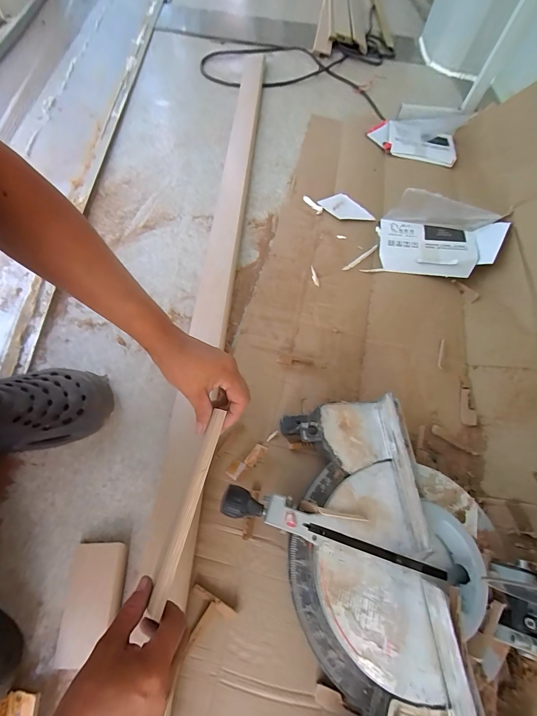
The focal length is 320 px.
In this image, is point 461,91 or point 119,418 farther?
point 461,91

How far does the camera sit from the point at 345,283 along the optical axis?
0.690 meters

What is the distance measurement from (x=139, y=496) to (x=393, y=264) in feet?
2.178

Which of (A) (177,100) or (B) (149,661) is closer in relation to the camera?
(B) (149,661)

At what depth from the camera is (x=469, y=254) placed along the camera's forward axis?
2.197 feet

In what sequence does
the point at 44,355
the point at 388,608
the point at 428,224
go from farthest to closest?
the point at 428,224, the point at 44,355, the point at 388,608

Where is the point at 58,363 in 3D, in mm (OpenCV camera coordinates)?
(-369, 9, 566)

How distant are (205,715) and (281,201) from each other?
945 millimetres

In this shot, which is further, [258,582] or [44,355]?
[44,355]

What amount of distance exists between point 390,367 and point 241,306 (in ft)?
1.036

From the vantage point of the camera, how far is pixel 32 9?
41.16 inches

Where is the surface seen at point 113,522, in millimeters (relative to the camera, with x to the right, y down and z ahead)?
(-225, 238, 467)

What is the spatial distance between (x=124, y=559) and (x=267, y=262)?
595 mm

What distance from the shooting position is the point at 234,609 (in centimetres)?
42.8

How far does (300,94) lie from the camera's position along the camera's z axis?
107.4 cm

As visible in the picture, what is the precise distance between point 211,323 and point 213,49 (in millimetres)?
1118

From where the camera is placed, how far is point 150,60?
3.575 feet

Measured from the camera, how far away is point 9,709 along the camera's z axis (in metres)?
0.359

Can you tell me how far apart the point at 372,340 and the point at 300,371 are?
15.9cm

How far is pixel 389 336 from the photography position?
630mm

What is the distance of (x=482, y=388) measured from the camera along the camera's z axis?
1.933 feet

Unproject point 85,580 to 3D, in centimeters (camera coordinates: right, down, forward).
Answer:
(-24.4, 29.7, 43.0)

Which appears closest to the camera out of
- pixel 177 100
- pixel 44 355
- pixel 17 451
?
pixel 17 451
